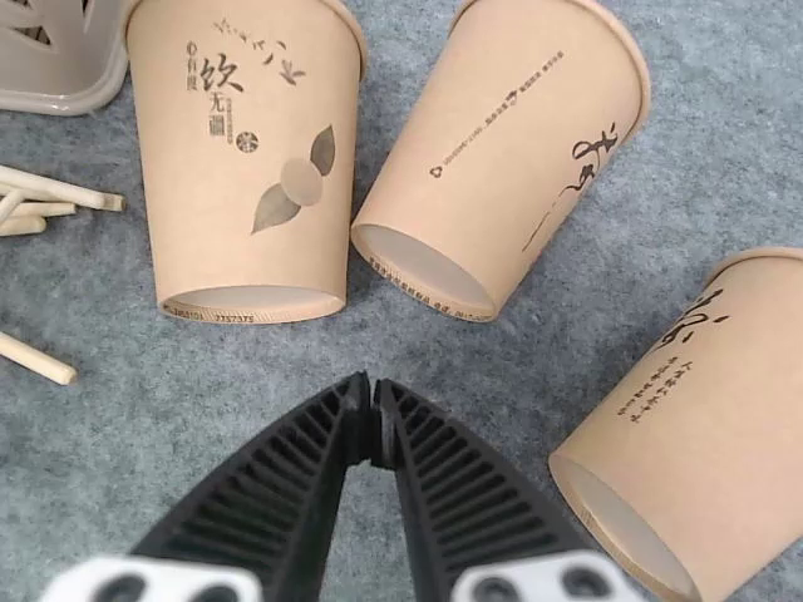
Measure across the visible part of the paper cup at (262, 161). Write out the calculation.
Physical span ≈ 5.7 cm
Opposite edges: (142, 161), (353, 161)
Span in pixels = 353 − 142 = 211 px
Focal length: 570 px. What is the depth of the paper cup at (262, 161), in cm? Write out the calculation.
Distance = focal length × physical span / span in pixels = 570 × 5.7 / 211 = 15.4 cm
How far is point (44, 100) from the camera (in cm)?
19.8
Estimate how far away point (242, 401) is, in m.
0.178
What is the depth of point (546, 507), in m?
0.089
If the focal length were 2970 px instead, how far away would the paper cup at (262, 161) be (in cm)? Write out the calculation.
Distance = focal length × physical span / span in pixels = 2970 × 5.7 / 211 = 80.2 cm
